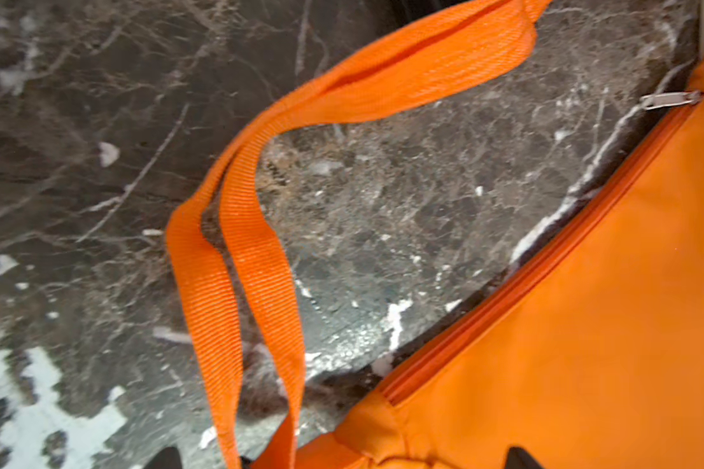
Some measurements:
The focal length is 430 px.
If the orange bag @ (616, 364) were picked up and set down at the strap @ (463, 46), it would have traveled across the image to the left.
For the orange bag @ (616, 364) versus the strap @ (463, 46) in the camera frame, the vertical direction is down.
